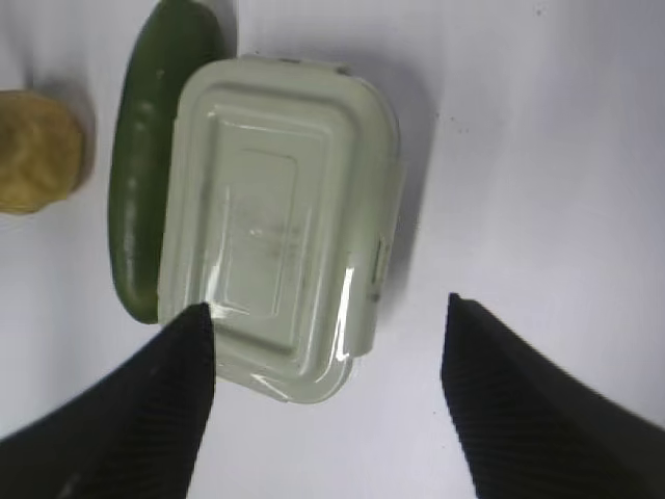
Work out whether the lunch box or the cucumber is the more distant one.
cucumber

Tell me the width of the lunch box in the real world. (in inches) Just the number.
4.2

